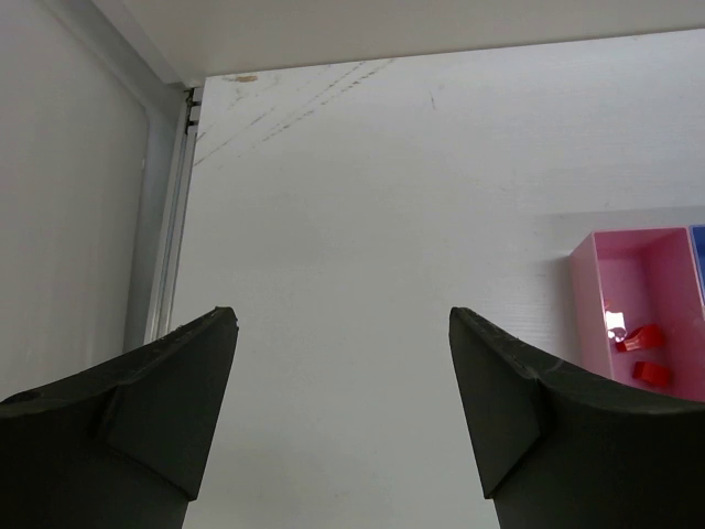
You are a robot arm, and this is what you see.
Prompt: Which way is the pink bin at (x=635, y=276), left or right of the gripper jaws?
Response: right

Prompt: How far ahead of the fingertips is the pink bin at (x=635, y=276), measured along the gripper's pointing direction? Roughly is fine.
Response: 17 centimeters

